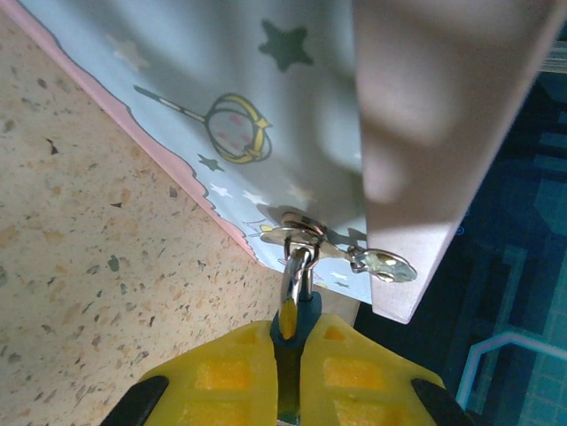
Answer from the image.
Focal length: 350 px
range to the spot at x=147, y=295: 4 inches
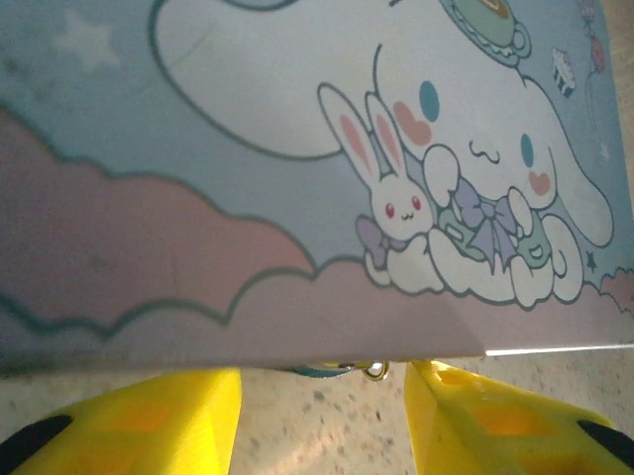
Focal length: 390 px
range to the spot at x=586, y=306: 4 inches
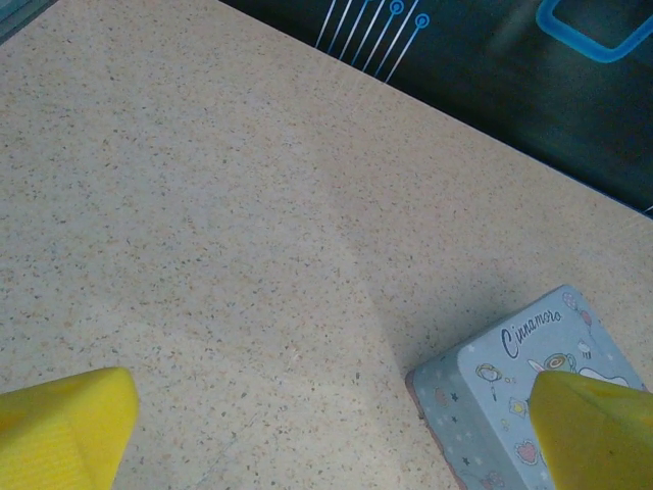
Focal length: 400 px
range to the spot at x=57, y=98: 14 inches
